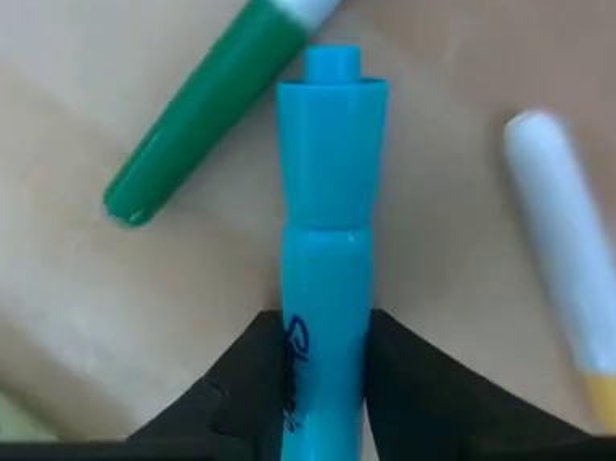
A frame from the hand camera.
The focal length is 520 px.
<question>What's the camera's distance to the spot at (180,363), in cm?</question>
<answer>Roughly 11.4 centimetres.</answer>
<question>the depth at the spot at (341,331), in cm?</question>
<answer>The spot at (341,331) sits about 9.2 centimetres away.</answer>
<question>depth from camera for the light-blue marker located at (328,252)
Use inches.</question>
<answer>Roughly 3.4 inches from the viewpoint.</answer>
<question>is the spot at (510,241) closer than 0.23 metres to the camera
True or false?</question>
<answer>true</answer>
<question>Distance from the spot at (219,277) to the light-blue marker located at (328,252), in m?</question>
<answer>The distance is about 0.030 metres.</answer>
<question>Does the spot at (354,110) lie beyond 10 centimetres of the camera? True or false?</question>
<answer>false</answer>
